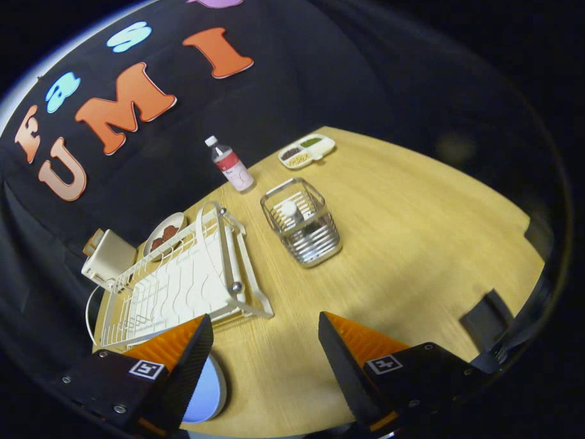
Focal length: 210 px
How much more remote from the camera is the spot at (138, 178) than the wood-grain worktop at pixel (410, 249) (centimeters)?
approximately 37.0 cm
What depth would a depth sensor at the camera report for the spot at (347, 354) (centimeters)?
approximately 8.2 cm
Tell me how far into the scene the spot at (188, 334) sits, measured from the camera. I need it in centimeters.
approximately 9.7 cm
Please tell me the depth of the spot at (373, 242) as seen from the camera. I need it in centimeters.
approximately 27.0 cm
